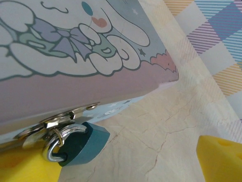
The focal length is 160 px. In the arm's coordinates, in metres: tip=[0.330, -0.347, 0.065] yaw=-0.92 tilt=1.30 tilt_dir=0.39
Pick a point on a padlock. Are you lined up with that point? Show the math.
Padlock: at (82, 147)
Going straight down, the gripper lands at: (88, 163)
Gap right in the picture ~ -0.025 m
Gap up in the picture ~ -0.005 m (measured in the arm's xy plane; from this camera angle, the point appears above the landing spot)
Picture right, in the arm's axes = (cos(yaw), sin(yaw)) = (cos(-0.92), sin(-0.92)) = (0.606, -0.796)
Picture up, in the arm's axes = (-sin(yaw), cos(yaw)) = (0.796, 0.606)
Move = gap right * picture right + gap up * picture up = -0.025 * (0.606, -0.796) + (-0.005) * (0.796, 0.606) = (-0.019, 0.017) m
New position = tip + move = (0.330, -0.347) + (-0.019, 0.017) = (0.311, -0.330) m
Length of the move = sqrt((-0.019)**2 + 0.017**2) = 0.025 m
Lined up (within 0.02 m)? 0.025 >= 0.02, so no
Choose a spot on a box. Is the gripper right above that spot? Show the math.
Box: at (82, 79)
Going straight down, the gripper lands at: (88, 163)
Gap right in the picture ~ -0.047 m
Gap up in the picture ~ 0.002 m
Picture right, in the arm's axes = (cos(yaw), sin(yaw)) = (cos(-0.92), sin(-0.92)) = (0.606, -0.796)
Picture up, in the arm's axes = (-sin(yaw), cos(yaw)) = (0.796, 0.606)
Move = gap right * picture right + gap up * picture up = -0.047 * (0.606, -0.796) + 0.002 * (0.796, 0.606) = (-0.027, 0.039) m
New position = tip + move = (0.330, -0.347) + (-0.027, 0.039) = (0.303, -0.308) m
Length of the move = sqrt((-0.027)**2 + 0.039**2) = 0.047 m
Lined up (within 0.02 m)? 0.047 >= 0.02, so no
